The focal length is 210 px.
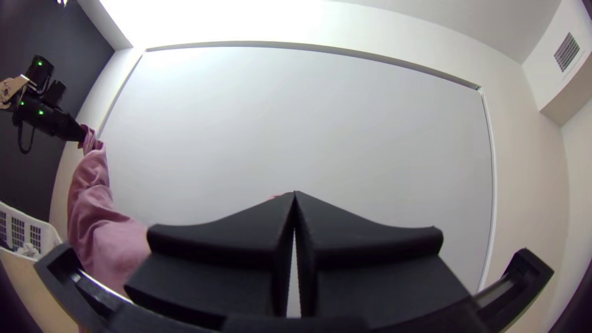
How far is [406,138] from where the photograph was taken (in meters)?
0.64

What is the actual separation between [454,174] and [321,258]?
0.76 metres

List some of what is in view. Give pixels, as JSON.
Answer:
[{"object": "shirt", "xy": [111, 237]}]

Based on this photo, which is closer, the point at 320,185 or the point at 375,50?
the point at 320,185

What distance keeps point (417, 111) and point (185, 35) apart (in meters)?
1.25

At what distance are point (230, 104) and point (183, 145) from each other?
24.4 cm

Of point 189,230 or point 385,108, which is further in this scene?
point 385,108

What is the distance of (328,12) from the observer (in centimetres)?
92.8

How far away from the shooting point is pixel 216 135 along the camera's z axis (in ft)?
2.39

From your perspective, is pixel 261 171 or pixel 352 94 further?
pixel 352 94

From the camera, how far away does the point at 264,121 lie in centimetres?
72.4

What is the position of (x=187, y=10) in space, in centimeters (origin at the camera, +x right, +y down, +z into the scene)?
(-78.7, -95.0, 116.6)

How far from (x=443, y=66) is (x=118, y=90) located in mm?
1752

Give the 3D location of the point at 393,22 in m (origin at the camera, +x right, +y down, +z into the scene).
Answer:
(0.486, -0.599, 0.864)

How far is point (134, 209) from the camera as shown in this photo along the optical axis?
0.65 metres

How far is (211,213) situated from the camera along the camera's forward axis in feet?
2.06

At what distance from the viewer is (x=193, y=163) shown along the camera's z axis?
2.296ft

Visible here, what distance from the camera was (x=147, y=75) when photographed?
932mm
